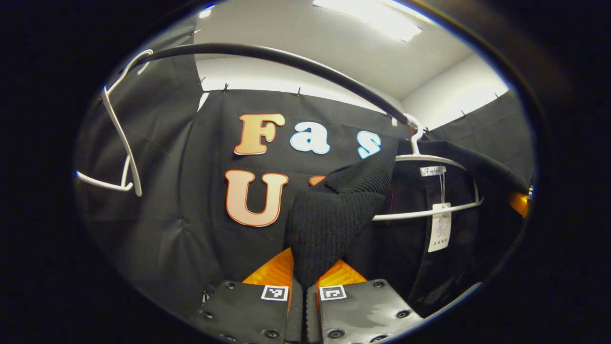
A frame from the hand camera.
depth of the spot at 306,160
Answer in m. 0.816
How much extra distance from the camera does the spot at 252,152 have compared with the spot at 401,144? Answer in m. 0.577
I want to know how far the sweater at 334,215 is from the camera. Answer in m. 0.112
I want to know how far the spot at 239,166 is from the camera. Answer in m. 0.756
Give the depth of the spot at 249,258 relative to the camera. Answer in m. 0.649
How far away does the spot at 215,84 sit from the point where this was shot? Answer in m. 0.931
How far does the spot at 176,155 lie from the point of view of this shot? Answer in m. 0.610
